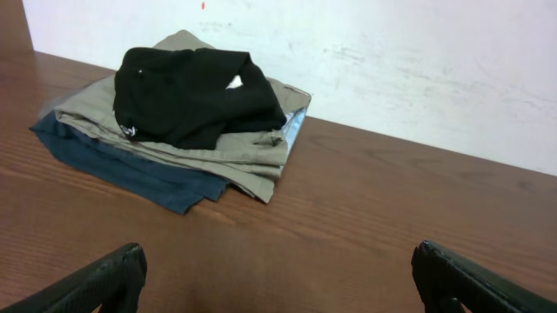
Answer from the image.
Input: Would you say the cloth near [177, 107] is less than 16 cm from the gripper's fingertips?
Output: No
